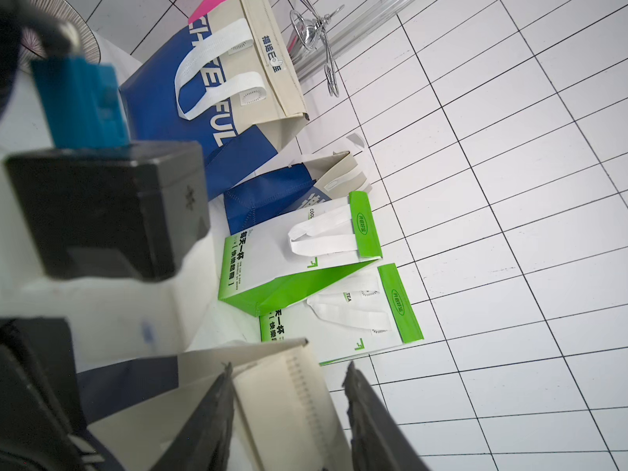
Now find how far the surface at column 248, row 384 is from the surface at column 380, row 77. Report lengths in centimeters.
About 70.9 cm
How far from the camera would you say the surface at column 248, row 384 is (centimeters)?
About 8.7 cm
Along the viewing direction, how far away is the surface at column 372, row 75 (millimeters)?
About 655 mm
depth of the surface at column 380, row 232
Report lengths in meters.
About 0.620 m
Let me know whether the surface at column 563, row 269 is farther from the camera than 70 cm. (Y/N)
N
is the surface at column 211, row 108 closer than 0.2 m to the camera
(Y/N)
N
